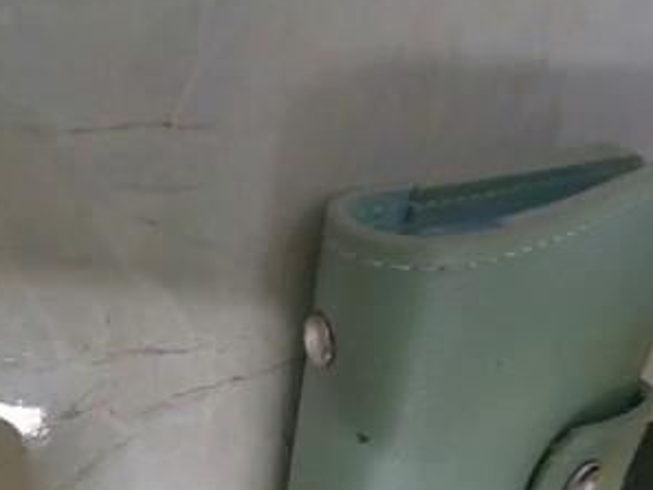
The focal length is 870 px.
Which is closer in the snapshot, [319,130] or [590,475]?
[319,130]

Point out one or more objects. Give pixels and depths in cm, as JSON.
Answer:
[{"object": "card holder", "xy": [460, 480], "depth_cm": 11.7}]

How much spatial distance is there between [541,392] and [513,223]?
0.097ft

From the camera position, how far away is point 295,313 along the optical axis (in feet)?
0.360

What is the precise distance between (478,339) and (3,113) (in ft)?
0.197

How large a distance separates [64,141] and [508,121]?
6.7 cm

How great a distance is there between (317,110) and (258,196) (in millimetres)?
12

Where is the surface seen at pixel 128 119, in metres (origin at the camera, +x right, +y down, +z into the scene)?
(-0.019, -0.012, 0.083)

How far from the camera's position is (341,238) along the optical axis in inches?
3.84

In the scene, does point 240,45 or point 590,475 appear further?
point 590,475

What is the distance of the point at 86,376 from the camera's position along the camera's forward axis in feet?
0.300

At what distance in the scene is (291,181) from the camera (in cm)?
10.1

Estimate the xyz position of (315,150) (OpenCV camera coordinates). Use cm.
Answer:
(-0.1, -1.1, 10.1)

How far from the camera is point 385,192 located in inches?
4.28

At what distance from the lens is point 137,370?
96mm

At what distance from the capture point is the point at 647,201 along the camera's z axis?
0.405ft

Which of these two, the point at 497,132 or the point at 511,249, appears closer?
the point at 511,249

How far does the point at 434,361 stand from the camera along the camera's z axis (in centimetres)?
10.1
